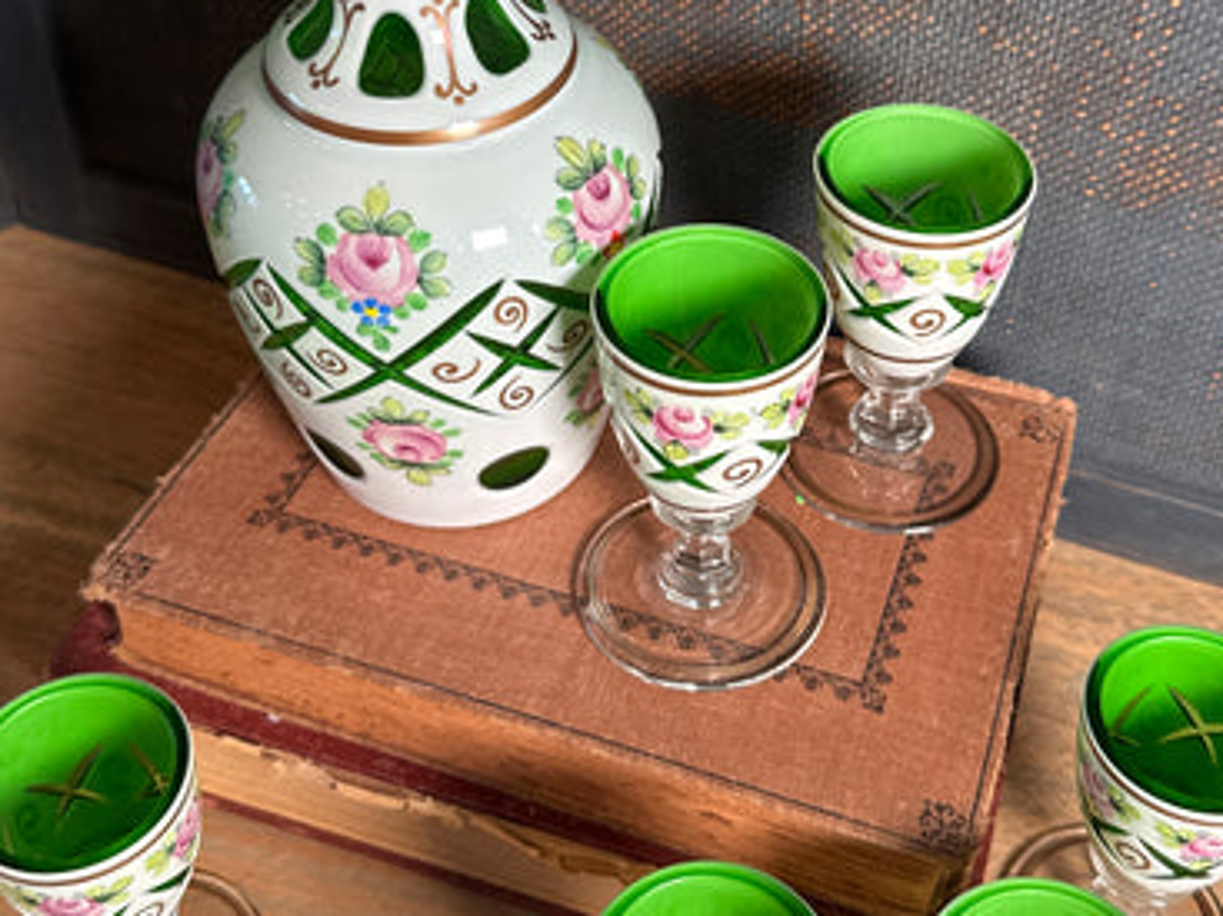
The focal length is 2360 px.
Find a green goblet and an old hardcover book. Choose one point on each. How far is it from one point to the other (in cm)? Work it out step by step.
Green goblet: pixel (704, 458), depth ≈ 43.8 cm
Old hardcover book: pixel (541, 714), depth ≈ 46.2 cm
Offset in the image plane ≈ 6.1 cm
Depth offset = 46.2 - 43.8 = 2.4 cm
Total distance = √(offset in the image plane² + depth offset²) = √(6.1² + 2.4²) = 6.6 cm
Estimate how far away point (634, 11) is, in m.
0.542
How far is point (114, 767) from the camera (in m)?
0.442
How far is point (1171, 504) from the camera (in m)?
0.564
